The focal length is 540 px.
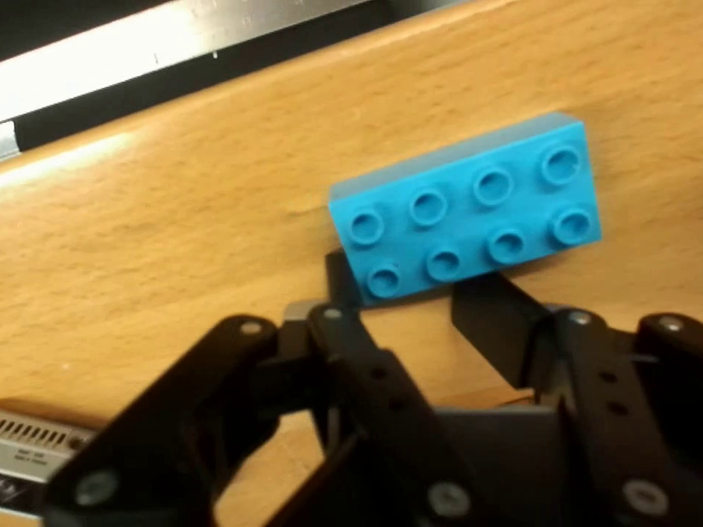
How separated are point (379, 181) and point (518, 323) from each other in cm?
5.0

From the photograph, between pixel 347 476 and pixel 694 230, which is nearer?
pixel 347 476

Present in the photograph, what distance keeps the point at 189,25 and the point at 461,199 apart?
172mm

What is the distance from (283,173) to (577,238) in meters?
0.080

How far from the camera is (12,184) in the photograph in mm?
155

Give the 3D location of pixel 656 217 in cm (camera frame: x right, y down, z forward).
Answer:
(8.7, -1.3, 16.1)

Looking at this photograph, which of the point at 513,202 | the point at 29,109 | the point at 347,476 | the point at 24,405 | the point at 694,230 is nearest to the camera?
the point at 347,476

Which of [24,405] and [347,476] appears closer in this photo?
[347,476]

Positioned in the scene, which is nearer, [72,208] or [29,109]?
[72,208]

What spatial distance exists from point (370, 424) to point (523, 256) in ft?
0.260

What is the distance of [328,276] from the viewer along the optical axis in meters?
0.153

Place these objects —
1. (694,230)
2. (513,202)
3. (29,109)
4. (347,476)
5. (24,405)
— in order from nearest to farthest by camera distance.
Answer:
(347,476) → (513,202) → (694,230) → (24,405) → (29,109)

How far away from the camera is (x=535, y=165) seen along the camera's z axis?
0.449ft

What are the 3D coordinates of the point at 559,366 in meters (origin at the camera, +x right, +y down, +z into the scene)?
(0.040, 0.020, 0.105)

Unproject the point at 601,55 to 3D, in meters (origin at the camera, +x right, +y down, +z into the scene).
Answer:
(0.064, -0.053, 0.143)

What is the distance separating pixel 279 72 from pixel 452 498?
11.6 centimetres

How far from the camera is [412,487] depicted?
0.227ft

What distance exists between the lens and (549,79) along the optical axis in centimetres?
14.5

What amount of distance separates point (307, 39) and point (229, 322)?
0.178m

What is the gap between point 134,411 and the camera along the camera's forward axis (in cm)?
8.9

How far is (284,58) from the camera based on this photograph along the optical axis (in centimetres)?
25.4

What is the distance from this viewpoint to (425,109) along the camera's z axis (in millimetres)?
148

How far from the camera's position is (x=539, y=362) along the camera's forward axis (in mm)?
110
